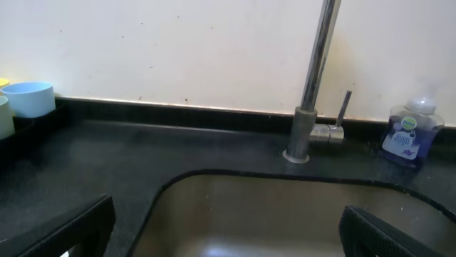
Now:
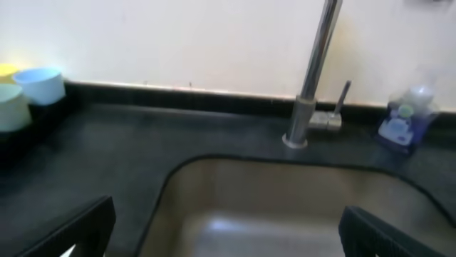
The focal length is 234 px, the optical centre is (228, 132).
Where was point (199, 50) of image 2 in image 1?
[195, 65]
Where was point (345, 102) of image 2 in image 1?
[345, 117]
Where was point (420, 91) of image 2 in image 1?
[422, 102]
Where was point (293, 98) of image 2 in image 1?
[292, 112]
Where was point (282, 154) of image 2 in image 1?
[283, 170]
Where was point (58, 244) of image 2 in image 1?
on the gripper
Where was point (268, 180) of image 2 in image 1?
[269, 198]
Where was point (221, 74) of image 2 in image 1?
[218, 90]
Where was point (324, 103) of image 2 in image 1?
[324, 118]
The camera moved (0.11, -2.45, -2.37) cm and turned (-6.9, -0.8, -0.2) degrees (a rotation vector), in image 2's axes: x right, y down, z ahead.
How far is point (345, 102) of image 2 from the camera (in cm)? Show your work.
Same point in image 1: (345, 117)
Lens distortion: small
Corrected for the turn = (345, 117) rotated by (6.9, 0.8, 0.2) degrees = (351, 89)
Parallax in y = 89 - 102 = -13 px
Pixels from centre = 89 - 132 = -43 px
Depth = (focal length * move down - pixels from centre * move ahead) / parallax = (234 * (-2.45) - (-43) * (-2.37)) / (-13) = (-573.3 - 101.91) / (-13) = -675.21 / (-13) = 51.9 cm
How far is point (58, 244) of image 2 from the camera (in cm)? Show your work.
Same point in image 1: it moves with the camera, so can't triangulate
Depth ~ 6.6 cm
